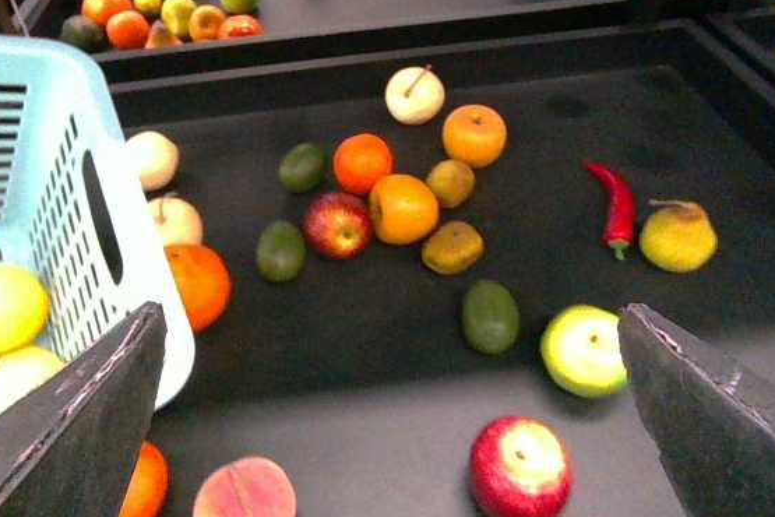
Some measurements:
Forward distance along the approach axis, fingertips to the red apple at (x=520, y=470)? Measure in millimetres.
183 millimetres
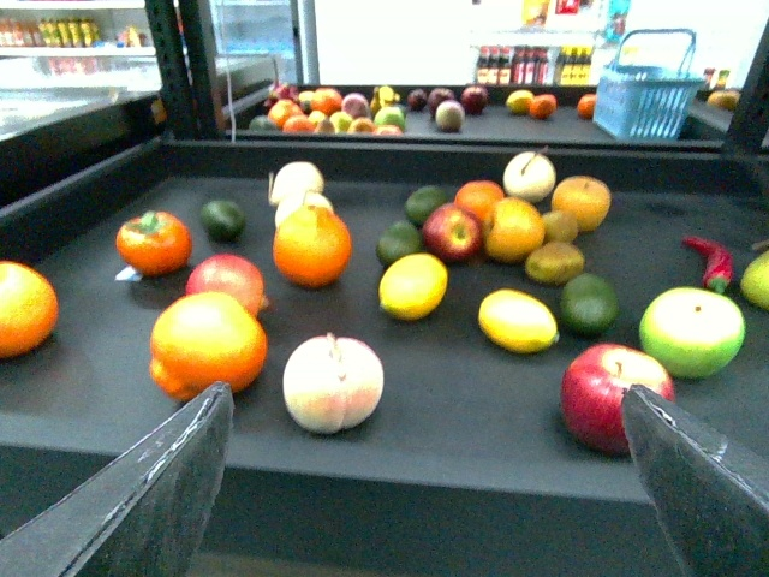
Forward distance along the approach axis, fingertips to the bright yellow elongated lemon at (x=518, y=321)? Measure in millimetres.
327 millimetres
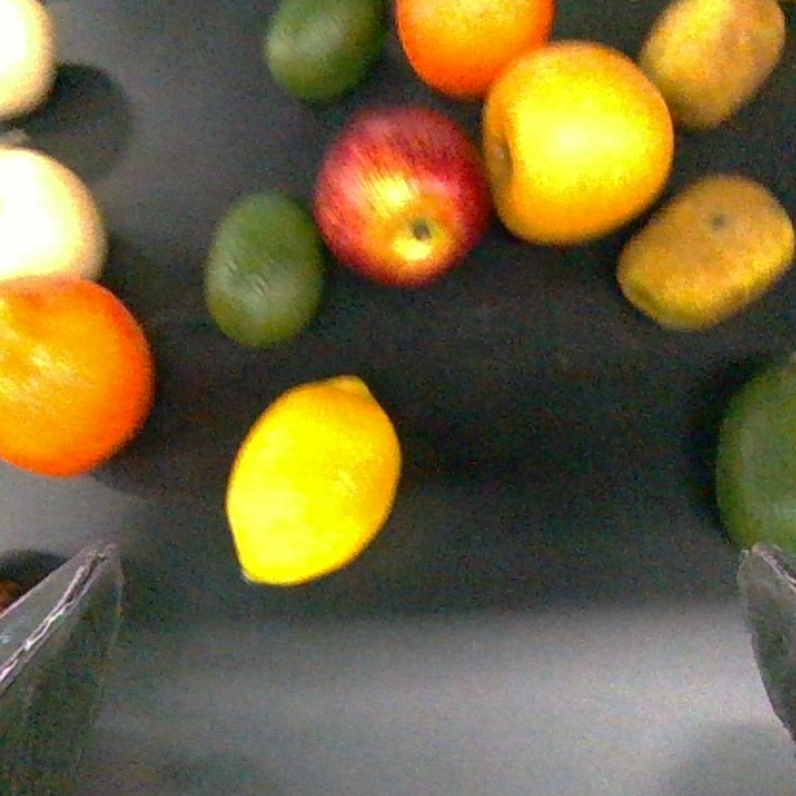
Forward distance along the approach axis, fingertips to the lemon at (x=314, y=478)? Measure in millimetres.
168 millimetres
